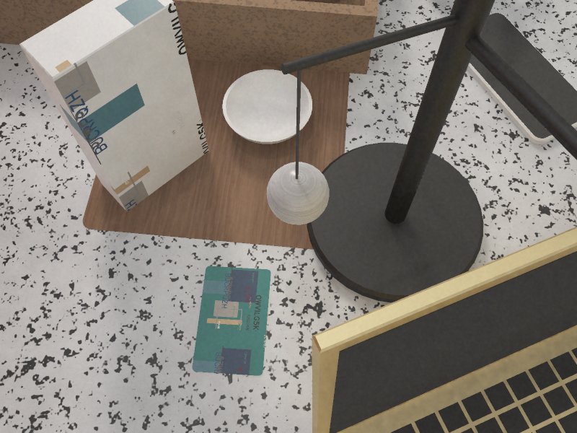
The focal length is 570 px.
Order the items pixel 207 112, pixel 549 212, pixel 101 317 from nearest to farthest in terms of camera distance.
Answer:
pixel 101 317
pixel 549 212
pixel 207 112

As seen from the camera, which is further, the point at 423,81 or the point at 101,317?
the point at 423,81

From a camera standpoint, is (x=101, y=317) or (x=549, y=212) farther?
(x=549, y=212)

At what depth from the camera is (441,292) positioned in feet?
0.787

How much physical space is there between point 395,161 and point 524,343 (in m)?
0.184

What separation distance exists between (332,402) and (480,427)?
150 mm

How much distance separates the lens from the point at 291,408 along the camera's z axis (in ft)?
1.377

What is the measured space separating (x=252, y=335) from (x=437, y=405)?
14.6 centimetres

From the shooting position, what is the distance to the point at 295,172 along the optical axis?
345mm

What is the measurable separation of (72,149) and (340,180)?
24.7 cm

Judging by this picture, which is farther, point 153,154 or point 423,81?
point 423,81

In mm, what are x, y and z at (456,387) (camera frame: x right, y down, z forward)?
(123, 125, 414)

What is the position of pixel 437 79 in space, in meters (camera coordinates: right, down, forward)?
(0.083, -0.076, 0.315)

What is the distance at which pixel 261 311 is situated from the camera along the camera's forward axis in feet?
1.482

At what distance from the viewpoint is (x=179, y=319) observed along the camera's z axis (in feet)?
1.476

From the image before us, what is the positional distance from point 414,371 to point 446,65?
172mm

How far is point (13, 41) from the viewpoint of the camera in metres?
0.575

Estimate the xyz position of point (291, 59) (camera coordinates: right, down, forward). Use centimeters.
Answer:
(0.3, -15.3, 55.4)

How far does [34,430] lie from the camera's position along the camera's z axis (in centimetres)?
41.3

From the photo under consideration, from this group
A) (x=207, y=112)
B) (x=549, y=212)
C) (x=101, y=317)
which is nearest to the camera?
(x=101, y=317)

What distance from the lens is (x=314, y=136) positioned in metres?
0.527

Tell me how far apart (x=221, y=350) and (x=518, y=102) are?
35.5 centimetres

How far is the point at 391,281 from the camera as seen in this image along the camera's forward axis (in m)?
0.448
